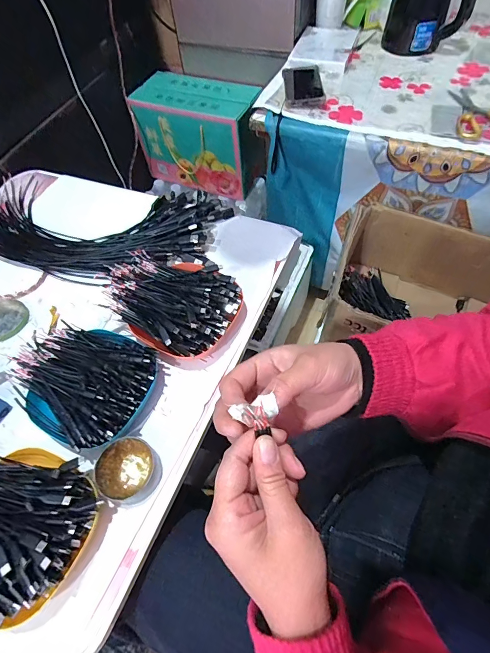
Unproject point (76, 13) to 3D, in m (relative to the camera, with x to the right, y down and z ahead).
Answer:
(-0.336, -0.626, 0.720)

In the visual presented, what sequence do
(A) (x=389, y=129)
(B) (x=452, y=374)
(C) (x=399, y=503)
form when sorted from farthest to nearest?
(A) (x=389, y=129), (C) (x=399, y=503), (B) (x=452, y=374)

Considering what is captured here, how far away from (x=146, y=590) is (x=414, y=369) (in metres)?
0.335

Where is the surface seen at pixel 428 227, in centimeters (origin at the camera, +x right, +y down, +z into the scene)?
(38.0, -20.5, 74.7)

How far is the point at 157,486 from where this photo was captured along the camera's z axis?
1.285 ft

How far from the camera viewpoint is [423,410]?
1.113 feet

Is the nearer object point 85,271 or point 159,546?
point 159,546

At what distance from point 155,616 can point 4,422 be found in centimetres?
27.8

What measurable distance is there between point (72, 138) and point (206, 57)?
1.338ft

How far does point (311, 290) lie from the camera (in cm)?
109.9

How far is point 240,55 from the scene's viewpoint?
90.4cm

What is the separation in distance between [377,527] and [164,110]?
0.979 m

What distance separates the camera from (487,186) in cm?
64.6

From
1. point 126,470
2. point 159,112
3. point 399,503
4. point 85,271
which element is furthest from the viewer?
point 159,112

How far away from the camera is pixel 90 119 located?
84.4cm

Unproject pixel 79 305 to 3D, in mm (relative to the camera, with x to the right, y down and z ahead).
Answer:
(-244, -31, 530)

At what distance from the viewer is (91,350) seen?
44.0 centimetres

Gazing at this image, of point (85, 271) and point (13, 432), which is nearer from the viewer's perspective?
point (13, 432)

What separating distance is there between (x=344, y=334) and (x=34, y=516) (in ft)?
1.778

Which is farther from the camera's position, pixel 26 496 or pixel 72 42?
pixel 72 42

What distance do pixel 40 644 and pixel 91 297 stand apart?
1.293 feet

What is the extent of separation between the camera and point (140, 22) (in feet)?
2.937

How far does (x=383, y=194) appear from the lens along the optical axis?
0.745 meters
